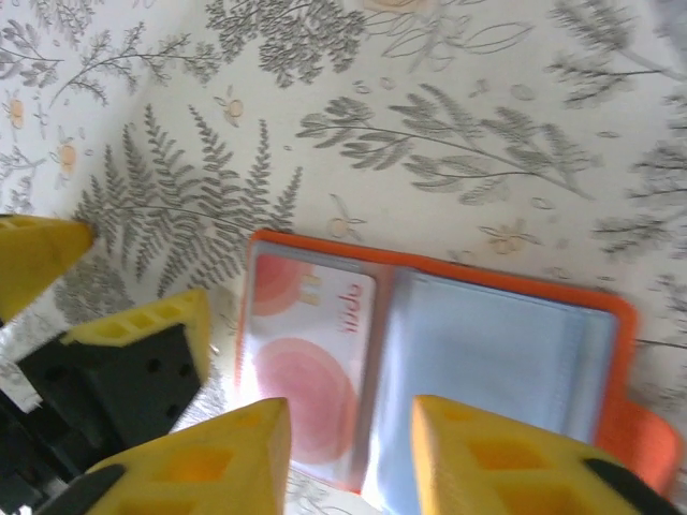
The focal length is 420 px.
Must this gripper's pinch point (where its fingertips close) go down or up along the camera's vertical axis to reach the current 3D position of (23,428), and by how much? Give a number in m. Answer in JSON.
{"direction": "down", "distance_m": 0.022}

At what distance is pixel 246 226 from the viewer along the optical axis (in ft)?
0.63

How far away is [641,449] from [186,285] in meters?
0.20

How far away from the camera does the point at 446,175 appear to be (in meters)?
0.15

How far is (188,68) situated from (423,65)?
115 mm

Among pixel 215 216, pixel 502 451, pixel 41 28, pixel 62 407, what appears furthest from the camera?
pixel 41 28

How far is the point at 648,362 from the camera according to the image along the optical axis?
0.13 m

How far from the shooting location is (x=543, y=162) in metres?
0.14

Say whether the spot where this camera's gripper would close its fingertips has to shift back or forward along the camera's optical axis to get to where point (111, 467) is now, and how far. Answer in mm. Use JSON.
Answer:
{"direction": "back", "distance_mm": 28}

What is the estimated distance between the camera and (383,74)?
6.17 inches

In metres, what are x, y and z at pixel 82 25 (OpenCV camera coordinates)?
(-0.145, -0.127, 0.227)

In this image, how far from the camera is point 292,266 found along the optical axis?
17.4 cm

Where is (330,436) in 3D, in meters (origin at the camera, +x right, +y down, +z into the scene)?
(-0.007, 0.073, 0.171)

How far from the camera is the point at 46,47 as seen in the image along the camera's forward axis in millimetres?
242

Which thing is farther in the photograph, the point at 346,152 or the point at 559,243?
the point at 346,152

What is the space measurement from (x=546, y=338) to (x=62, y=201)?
268 mm

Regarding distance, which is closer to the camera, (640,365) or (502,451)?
(502,451)

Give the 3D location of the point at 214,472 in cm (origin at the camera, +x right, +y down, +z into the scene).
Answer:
(-2.3, 3.7, 7.2)

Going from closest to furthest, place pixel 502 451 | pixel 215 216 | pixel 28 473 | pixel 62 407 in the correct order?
pixel 502 451
pixel 62 407
pixel 28 473
pixel 215 216

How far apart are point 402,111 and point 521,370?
0.328 ft

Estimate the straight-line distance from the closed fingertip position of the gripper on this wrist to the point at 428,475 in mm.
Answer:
20

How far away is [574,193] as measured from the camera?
13.3 cm

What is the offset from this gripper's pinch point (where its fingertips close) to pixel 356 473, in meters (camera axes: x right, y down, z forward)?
(0.003, 0.051, 0.073)

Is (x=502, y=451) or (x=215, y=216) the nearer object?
(x=502, y=451)

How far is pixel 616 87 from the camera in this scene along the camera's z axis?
0.13m

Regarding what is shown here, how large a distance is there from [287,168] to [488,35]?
91 millimetres

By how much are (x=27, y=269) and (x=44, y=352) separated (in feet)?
0.36
